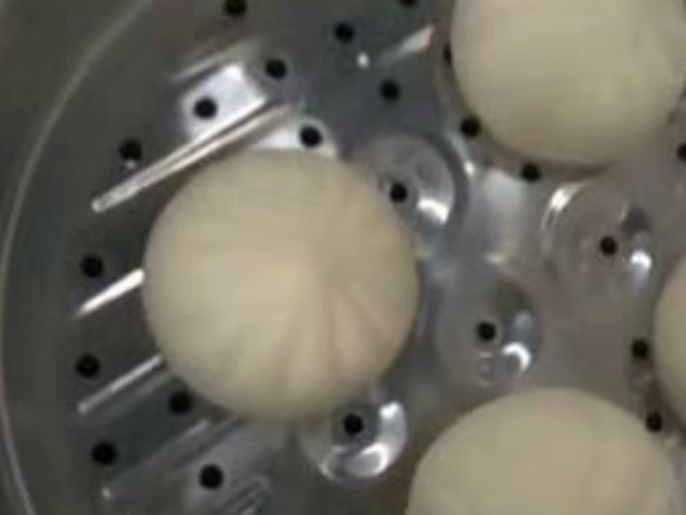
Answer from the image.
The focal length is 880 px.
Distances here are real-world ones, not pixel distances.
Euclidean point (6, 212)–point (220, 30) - 8.3 cm
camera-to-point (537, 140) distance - 26.3 cm
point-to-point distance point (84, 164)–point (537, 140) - 13.2 cm
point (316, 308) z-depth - 22.9 cm
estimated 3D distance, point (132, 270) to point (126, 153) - 3.6 cm
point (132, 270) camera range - 27.0 cm
